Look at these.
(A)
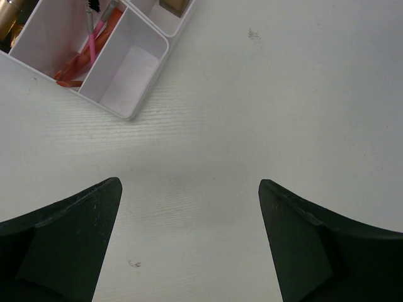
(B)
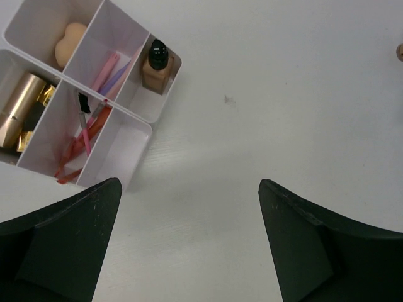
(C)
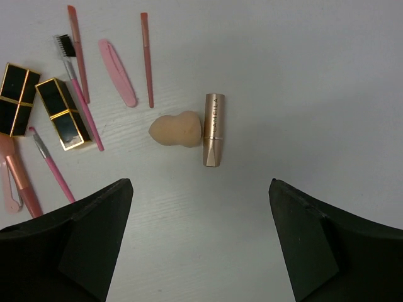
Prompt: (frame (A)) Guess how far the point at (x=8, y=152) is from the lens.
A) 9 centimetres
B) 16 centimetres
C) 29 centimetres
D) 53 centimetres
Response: C

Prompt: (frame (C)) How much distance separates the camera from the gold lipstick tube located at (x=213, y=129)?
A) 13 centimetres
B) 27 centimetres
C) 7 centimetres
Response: B

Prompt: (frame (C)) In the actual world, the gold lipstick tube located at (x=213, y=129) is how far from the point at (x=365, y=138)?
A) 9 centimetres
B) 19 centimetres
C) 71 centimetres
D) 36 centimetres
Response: B

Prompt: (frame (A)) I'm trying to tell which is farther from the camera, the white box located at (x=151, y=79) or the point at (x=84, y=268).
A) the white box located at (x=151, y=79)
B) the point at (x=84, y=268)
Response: A

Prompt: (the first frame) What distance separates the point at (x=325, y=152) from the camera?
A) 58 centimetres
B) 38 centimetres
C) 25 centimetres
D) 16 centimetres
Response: B

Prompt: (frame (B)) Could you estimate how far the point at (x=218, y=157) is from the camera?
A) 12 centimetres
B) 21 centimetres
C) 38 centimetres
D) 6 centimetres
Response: C

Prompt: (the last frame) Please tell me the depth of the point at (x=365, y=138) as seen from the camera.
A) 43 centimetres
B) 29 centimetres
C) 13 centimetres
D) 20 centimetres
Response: B

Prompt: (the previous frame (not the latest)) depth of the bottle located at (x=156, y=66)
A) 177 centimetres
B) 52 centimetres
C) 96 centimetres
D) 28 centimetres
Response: D

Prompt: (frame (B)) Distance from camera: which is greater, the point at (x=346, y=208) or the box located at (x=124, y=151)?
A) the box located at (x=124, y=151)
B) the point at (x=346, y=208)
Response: B

